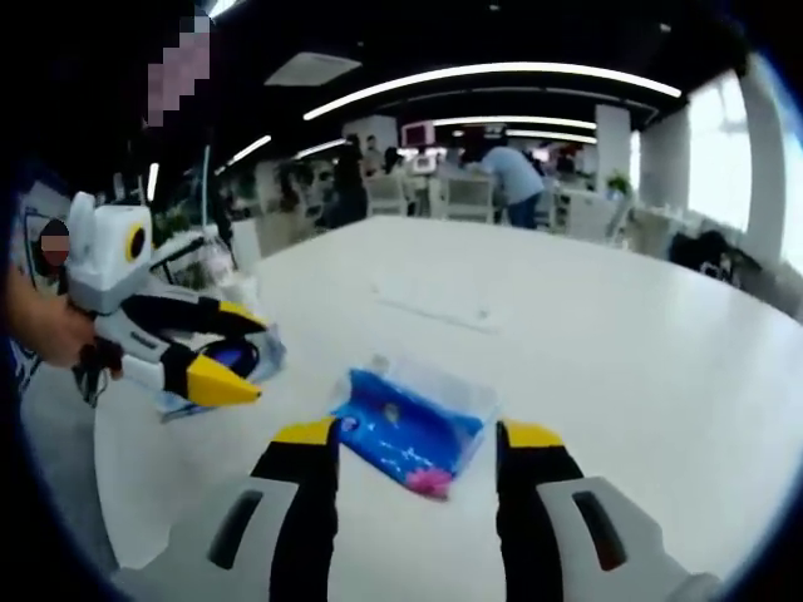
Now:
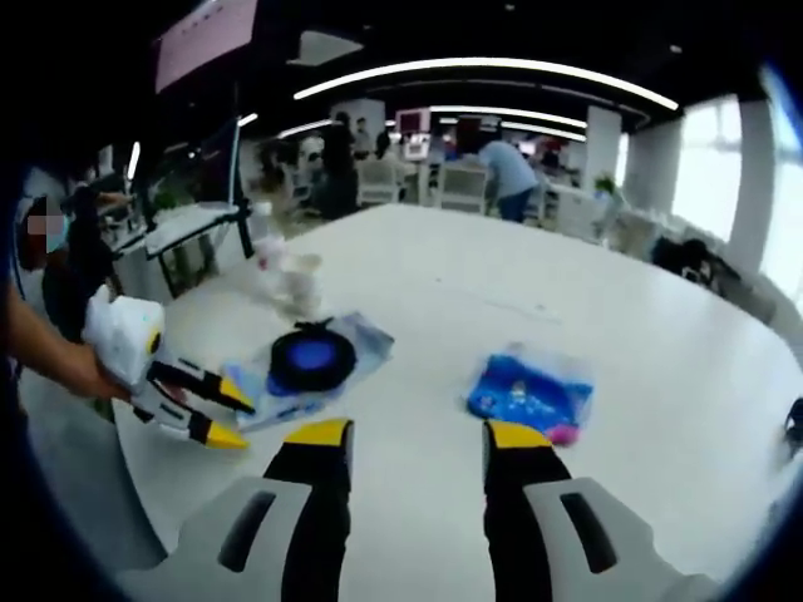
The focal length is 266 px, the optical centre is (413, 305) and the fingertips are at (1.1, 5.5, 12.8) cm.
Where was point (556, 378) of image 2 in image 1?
[436, 405]
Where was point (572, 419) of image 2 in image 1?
[452, 462]
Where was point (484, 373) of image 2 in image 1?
[350, 389]
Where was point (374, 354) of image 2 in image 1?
[271, 364]
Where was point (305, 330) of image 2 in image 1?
[228, 339]
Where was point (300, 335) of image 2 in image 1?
[221, 344]
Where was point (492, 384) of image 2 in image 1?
[360, 404]
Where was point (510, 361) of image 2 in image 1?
[372, 379]
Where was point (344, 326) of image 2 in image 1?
[259, 336]
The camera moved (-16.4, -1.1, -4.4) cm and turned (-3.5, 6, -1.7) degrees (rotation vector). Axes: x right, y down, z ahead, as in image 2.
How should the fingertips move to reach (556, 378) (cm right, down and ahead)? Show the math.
In image 1: (436, 405)
Lens distortion: too large to triangulate
Estimated depth ≈ 25.7 cm
Right of the camera ≈ 15.8 cm
Down from the camera ≈ 8.1 cm
From the fingertips = (right, down, depth) − fingertips = (15.8, 8.1, 25.7) − (1.1, 5.5, 12.8) = (14.7, 2.6, 12.9) cm
Would closing now pinch that exact spot? no
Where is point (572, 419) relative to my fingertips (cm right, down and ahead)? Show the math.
In image 1: (452, 462)
Lens distortion: too large to triangulate
Estimated depth ≈ 22.9 cm
Right of the camera ≈ 17.0 cm
Down from the camera ≈ 12.2 cm
From the fingertips = (right, down, depth) − fingertips = (17.0, 12.2, 22.9) − (1.1, 5.5, 12.8) = (15.9, 6.7, 10.1) cm
Would closing now pinch that exact spot? no
